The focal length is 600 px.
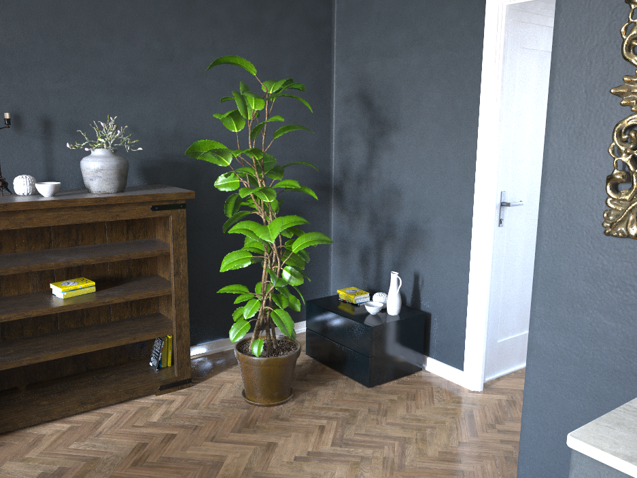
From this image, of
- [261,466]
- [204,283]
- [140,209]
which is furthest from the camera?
[204,283]

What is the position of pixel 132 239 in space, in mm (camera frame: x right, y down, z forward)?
(-1112, 0, 3631)

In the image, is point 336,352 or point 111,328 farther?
point 336,352

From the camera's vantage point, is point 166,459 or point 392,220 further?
point 392,220

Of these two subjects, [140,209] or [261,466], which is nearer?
[261,466]

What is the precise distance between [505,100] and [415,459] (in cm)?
200

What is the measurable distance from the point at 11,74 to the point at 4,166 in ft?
1.58

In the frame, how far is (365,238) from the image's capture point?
14.0ft

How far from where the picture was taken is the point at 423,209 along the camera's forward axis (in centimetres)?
379

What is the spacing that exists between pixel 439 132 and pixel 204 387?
2.07 metres

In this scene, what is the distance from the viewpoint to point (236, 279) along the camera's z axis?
416 cm

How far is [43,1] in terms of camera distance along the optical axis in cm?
319

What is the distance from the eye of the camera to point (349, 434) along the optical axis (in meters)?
3.05

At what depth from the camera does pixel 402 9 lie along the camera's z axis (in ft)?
12.3

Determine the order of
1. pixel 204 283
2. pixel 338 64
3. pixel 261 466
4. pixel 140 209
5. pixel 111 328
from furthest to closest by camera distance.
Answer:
pixel 338 64 > pixel 204 283 > pixel 111 328 > pixel 140 209 > pixel 261 466

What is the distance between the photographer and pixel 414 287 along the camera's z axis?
12.9 feet

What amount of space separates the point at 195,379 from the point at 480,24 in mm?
2650

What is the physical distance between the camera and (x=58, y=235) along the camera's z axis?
11.1 ft

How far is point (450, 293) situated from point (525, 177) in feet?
2.75

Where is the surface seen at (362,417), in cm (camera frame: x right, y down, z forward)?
(23, 96, 324)

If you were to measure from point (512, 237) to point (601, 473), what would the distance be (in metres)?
2.67

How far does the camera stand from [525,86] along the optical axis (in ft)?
11.5

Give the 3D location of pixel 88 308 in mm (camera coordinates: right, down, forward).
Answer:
(-1342, 405, 3540)
